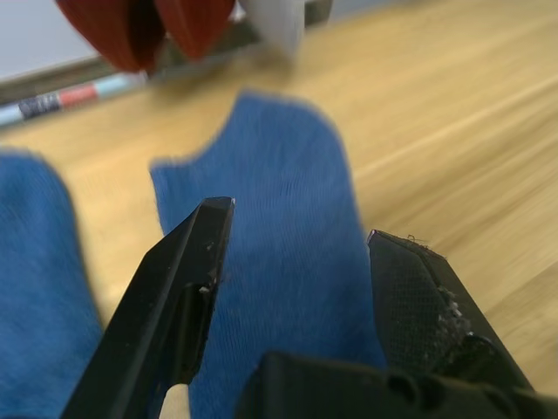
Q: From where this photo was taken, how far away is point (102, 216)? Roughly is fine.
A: Approximately 18cm.
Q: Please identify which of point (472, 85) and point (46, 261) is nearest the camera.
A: Point (46, 261).
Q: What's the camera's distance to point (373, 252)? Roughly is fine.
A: Approximately 10cm.
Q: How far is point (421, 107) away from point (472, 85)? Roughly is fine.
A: Approximately 4cm.
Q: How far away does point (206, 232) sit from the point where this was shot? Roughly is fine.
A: Approximately 8cm.
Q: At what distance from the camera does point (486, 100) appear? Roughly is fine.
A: Approximately 20cm.
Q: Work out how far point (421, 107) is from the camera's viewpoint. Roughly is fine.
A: Approximately 20cm.
